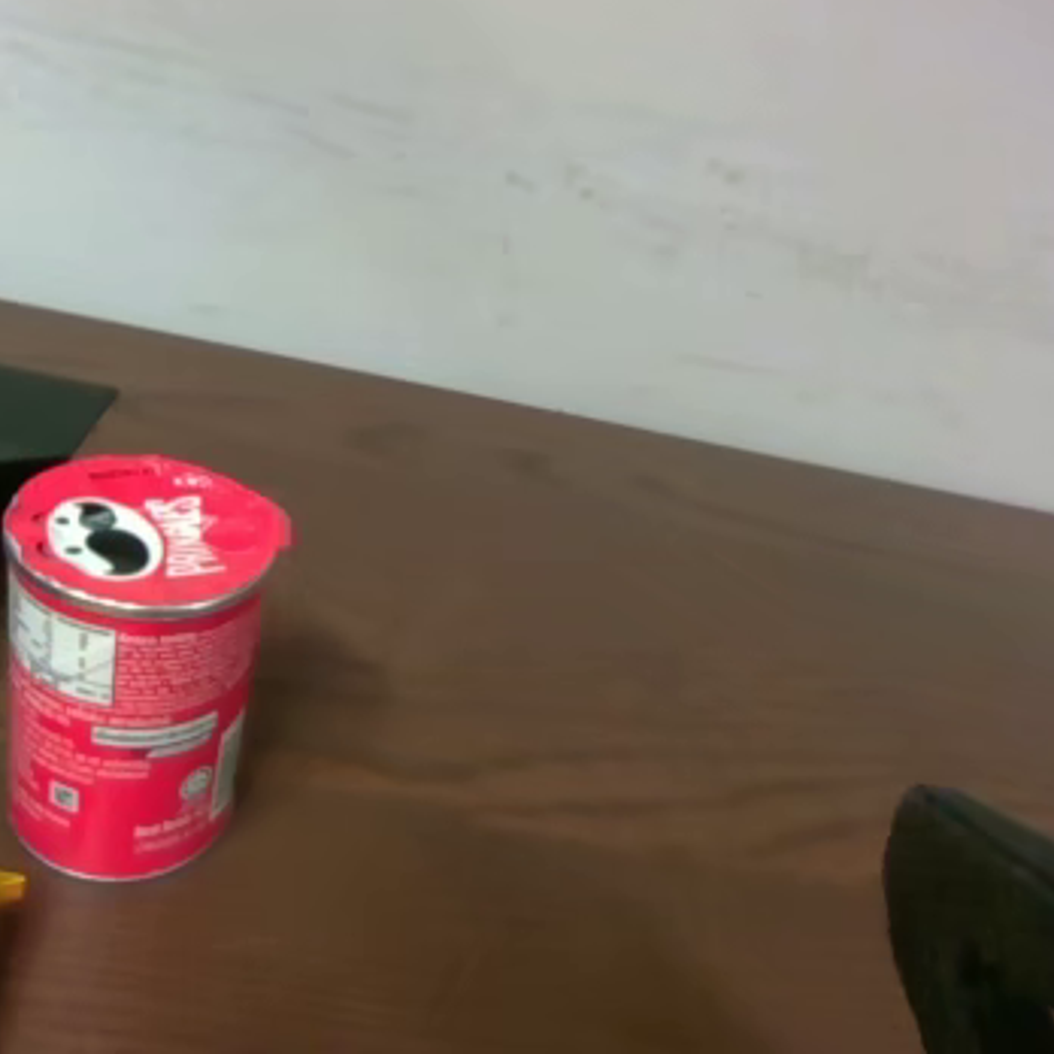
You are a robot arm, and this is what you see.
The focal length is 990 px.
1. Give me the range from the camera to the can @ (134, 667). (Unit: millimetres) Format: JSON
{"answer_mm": 238}
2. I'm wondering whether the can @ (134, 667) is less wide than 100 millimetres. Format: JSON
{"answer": true}
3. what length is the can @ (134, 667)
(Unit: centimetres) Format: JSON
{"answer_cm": 12}
